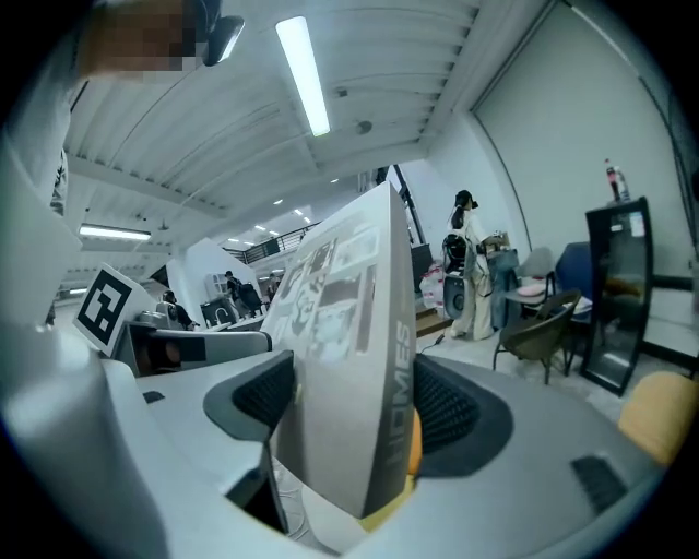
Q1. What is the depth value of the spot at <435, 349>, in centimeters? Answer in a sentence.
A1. The depth is 152cm.

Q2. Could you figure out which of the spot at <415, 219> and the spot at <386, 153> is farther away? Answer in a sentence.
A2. My answer is the spot at <415, 219>.

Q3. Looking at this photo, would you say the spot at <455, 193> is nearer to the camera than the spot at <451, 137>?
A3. no

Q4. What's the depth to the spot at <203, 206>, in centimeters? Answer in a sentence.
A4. It's roughly 202cm from the lens.

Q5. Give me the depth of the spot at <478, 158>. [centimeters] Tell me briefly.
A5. 137cm, roughly.

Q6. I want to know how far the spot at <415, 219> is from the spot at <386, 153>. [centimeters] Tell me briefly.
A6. About 249cm.

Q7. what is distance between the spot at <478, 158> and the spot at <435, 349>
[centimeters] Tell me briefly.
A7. 221cm

